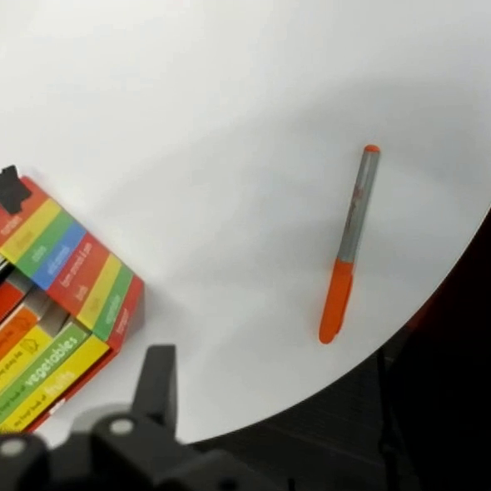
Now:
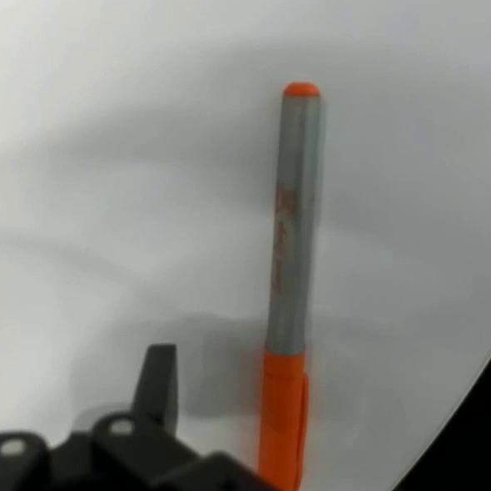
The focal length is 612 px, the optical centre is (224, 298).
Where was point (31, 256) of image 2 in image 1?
[242, 201]
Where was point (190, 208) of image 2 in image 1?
[314, 190]
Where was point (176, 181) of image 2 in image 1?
[310, 178]
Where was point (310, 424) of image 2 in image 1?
[349, 301]
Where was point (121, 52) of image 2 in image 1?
[299, 122]
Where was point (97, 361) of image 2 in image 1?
[259, 253]
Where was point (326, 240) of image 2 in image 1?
[372, 214]
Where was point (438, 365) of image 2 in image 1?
[415, 282]
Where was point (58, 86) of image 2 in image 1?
[271, 132]
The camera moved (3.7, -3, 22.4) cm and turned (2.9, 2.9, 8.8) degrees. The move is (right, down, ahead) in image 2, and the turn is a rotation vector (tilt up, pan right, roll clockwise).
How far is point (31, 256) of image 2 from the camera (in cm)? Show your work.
Match in image 1: (242, 201)
Lens distortion: small
Corrected for the turn = (242, 201) rotated by (-2.9, -2.9, -8.8) degrees = (199, 233)
Disparity in x = 199 − 31 = 168 px
Pixels from centre = 199 − 224 = -25 px
Depth = (focal length × move right − pixels from centre × move ahead) / disparity = (612 × 3.7 − (-25) × 22.4) / 168 = (2264.4 − (-560)) / 168 = 2824.4 / 168 = 16.8 cm
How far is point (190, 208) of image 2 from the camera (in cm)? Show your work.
Match in image 1: (314, 190)
Lens distortion: small
Corrected for the turn = (314, 190) rotated by (-2.9, -2.9, -8.8) degrees = (267, 212)
Disparity in x = 267 − 190 = 77 px
Pixels from centre = 267 − 224 = 43 px
Depth = (focal length × move right − pixels from centre × move ahead) / disparity = (612 × 3.7 − 43 × 22.4) / 77 = (2264.4 − 963.2) / 77 = 1301.2 / 77 = 16.9 cm
